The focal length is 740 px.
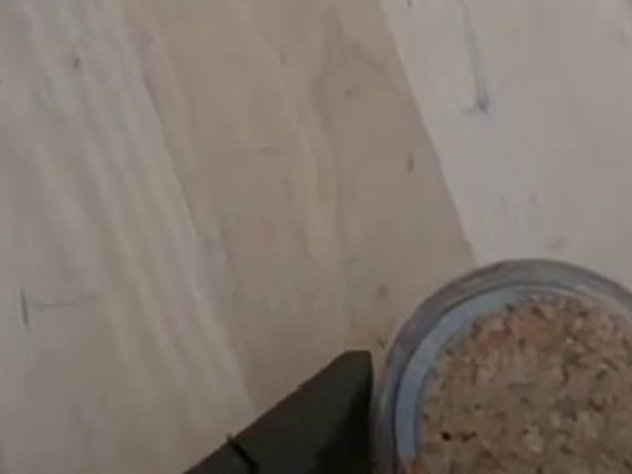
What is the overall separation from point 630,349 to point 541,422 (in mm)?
13

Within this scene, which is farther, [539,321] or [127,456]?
[127,456]

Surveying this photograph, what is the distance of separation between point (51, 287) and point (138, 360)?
2.2 centimetres

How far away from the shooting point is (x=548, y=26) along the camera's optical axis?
0.465ft

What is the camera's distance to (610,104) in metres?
0.137

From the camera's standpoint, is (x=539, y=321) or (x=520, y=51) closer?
(x=539, y=321)

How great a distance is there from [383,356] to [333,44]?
0.061 meters

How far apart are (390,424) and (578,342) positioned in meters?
0.024

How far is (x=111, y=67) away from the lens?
153 mm

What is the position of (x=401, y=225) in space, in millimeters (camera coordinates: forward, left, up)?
(139, -17, 2)

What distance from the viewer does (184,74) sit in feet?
0.493

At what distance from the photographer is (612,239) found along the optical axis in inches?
5.25

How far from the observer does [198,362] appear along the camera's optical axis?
0.141 meters

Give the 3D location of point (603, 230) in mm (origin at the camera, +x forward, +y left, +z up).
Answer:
(134, -55, 1)

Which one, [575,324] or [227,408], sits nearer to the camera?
[575,324]

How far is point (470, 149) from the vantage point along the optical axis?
0.140 metres

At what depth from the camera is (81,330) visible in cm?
14.5

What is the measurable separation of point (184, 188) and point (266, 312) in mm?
29

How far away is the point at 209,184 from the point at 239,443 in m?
0.077

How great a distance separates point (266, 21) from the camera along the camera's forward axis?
0.491ft

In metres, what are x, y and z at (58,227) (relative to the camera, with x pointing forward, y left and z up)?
(0.149, 0.047, 0.002)
